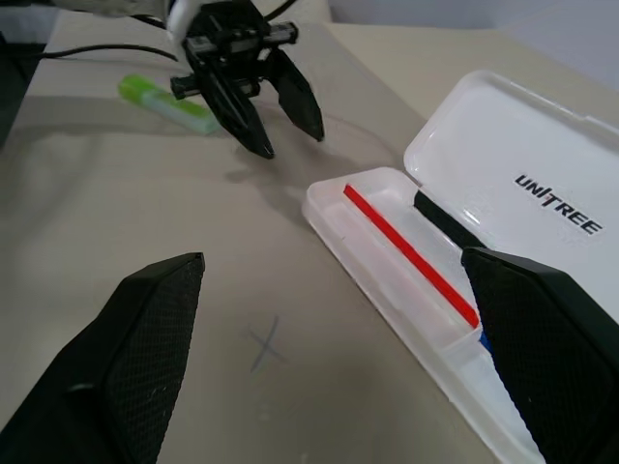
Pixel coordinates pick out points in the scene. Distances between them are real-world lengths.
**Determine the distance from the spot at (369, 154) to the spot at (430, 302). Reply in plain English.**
Around 0.175 metres.

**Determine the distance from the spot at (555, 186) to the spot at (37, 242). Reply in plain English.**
Around 0.306 metres.

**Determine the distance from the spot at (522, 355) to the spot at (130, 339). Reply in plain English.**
Around 0.073 metres.

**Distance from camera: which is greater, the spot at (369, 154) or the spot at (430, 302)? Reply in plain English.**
The spot at (369, 154) is farther.

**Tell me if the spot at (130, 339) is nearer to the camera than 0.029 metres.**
No.

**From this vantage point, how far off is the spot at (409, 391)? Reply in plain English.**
0.188 metres from the camera.

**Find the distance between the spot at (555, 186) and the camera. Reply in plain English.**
0.216 metres or so.

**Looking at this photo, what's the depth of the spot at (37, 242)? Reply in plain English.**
I'd estimate 0.226 metres.

